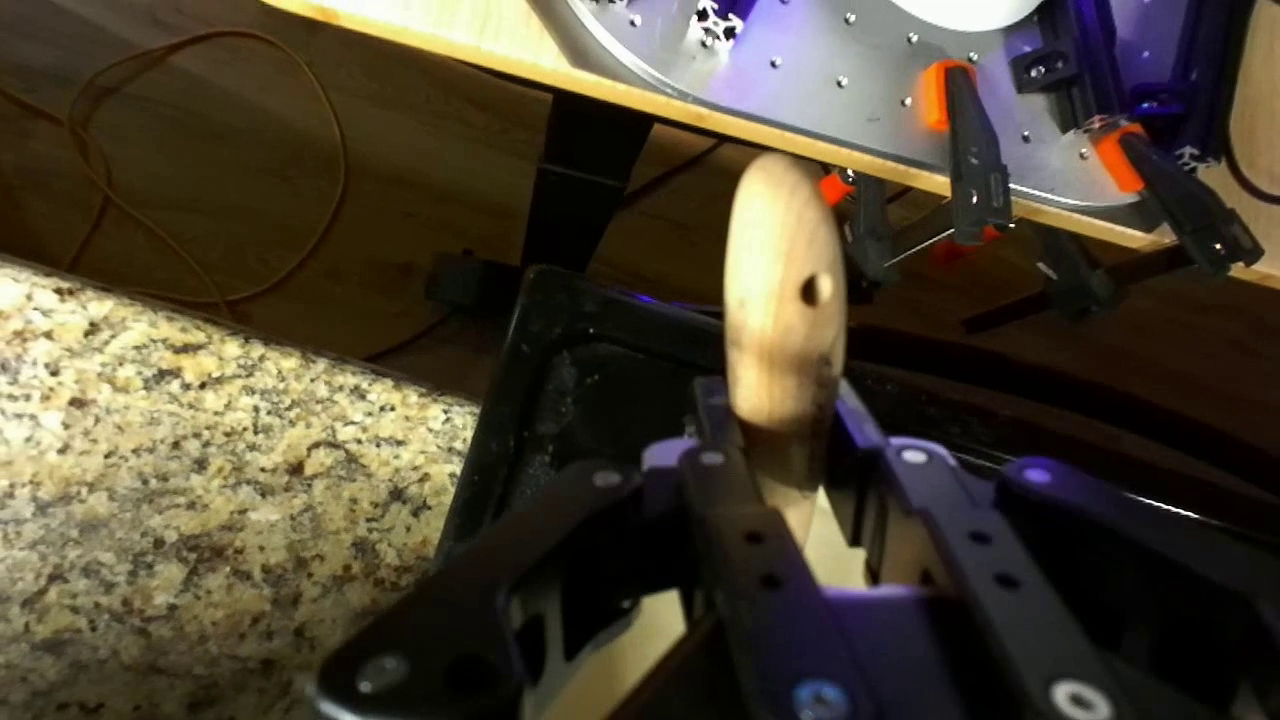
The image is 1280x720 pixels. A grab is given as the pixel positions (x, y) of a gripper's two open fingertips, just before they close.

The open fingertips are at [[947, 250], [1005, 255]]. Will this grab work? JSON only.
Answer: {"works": false, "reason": "slips"}

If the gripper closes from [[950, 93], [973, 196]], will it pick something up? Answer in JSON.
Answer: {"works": false, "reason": "too_narrow"}

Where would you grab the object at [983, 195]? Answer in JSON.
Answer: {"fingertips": [[928, 175], [993, 114]]}

